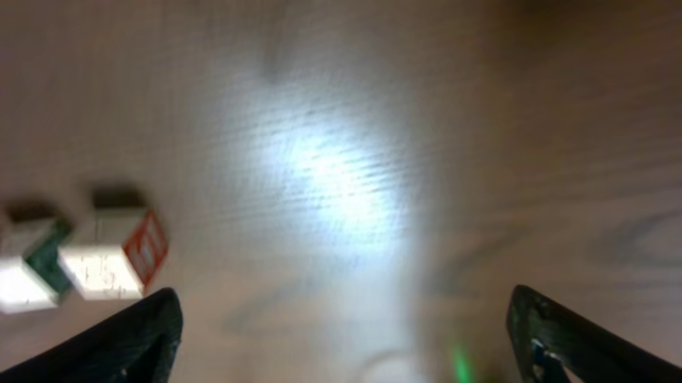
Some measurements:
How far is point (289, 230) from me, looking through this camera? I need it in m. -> 0.182
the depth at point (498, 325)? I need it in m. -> 0.225
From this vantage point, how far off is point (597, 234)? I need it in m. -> 0.179
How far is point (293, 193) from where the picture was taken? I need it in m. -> 0.168
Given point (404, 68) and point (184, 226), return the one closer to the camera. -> point (404, 68)
